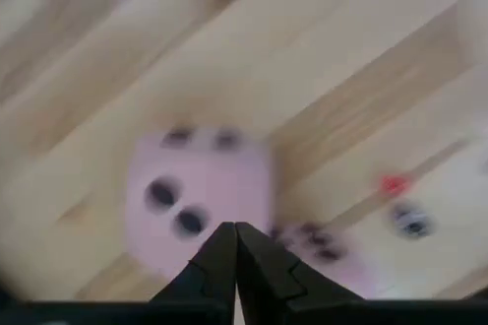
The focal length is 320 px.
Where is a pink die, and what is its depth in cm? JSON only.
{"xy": [200, 171], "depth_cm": 16.3}
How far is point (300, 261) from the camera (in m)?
0.075
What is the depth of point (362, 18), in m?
0.214
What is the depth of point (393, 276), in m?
0.279
